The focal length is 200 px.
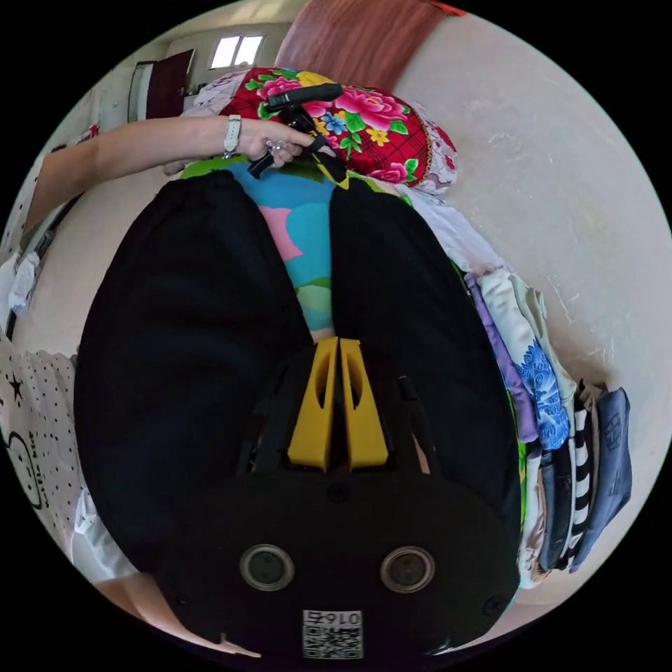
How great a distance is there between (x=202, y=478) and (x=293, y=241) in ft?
1.243

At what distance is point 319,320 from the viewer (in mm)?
282

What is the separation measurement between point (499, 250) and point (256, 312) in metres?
0.994

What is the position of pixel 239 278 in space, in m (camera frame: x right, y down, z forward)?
(-0.143, -0.090, 0.250)

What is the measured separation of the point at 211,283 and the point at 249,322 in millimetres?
88

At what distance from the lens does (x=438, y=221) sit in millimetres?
591

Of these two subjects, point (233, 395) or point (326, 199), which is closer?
point (233, 395)

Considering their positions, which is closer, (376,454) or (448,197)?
(376,454)

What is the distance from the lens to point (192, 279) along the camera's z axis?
0.229 m

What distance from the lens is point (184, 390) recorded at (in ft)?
0.575

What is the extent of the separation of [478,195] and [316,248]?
93.9 cm

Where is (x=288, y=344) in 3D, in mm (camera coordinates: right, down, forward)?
(-63, 1, 234)

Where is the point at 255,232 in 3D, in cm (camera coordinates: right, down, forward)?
(-14.1, -18.6, 28.4)

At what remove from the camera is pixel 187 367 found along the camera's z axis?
18.6cm

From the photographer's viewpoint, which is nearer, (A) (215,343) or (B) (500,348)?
(A) (215,343)

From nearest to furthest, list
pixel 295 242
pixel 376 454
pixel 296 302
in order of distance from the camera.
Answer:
pixel 376 454 < pixel 296 302 < pixel 295 242

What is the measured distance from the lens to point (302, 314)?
263mm

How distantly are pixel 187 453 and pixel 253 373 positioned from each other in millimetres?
117

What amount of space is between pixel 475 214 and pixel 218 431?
3.881ft

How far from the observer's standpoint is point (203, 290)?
228 mm

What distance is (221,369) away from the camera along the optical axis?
0.199 meters

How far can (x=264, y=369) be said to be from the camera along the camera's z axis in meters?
0.214

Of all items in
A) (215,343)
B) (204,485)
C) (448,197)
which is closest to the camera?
(204,485)
